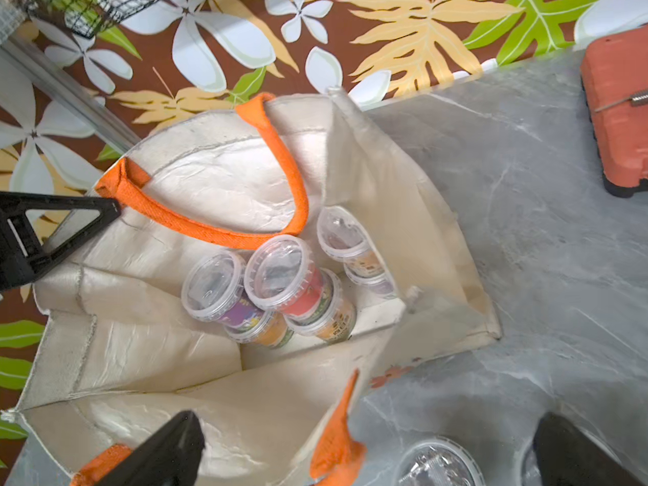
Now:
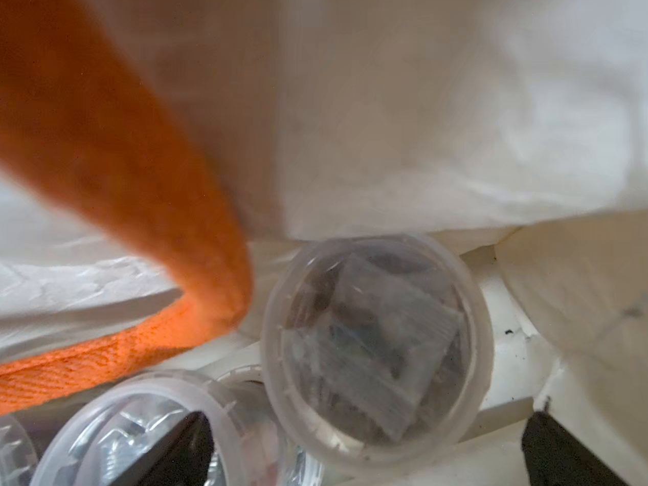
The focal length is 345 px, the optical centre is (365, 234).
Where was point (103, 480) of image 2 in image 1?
[267, 263]
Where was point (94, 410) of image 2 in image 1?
[267, 242]
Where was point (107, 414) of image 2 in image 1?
[270, 244]
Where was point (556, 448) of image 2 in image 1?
on the gripper
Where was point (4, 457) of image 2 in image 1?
[239, 260]
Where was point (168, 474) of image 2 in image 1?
on the gripper
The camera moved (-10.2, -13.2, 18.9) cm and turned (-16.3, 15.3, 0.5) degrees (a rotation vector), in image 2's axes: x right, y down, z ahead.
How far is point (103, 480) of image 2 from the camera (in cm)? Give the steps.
Match in image 1: (267, 263)
Lens distortion: small, but non-square pixels can throw off triangulation
Depth ≈ 10.3 cm
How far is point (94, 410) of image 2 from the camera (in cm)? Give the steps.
Match in image 1: (267, 242)
Lens distortion: small, but non-square pixels can throw off triangulation
Depth ≈ 10.3 cm
